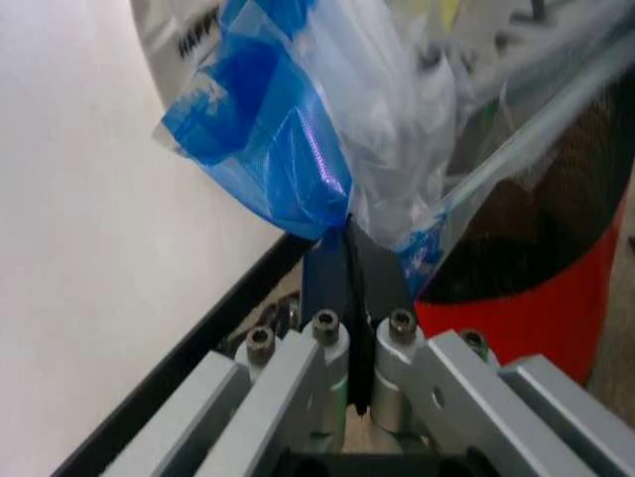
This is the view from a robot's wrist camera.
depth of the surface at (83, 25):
35.0 cm
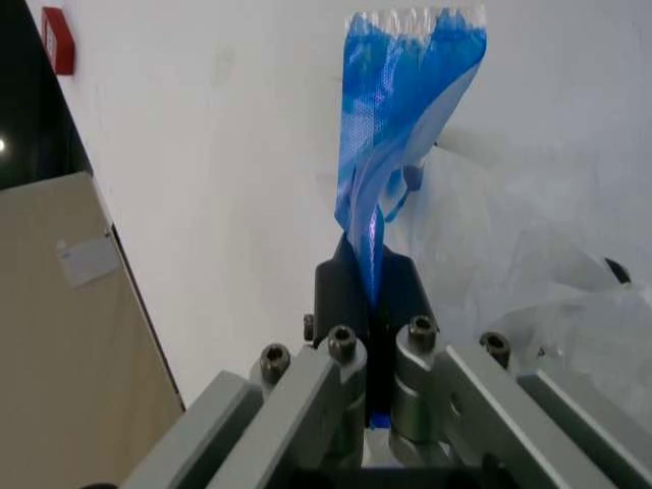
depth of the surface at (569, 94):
25.9 cm
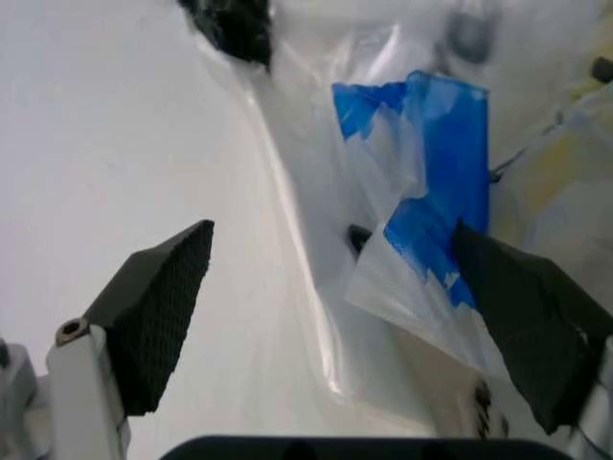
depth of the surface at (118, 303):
7.6 cm
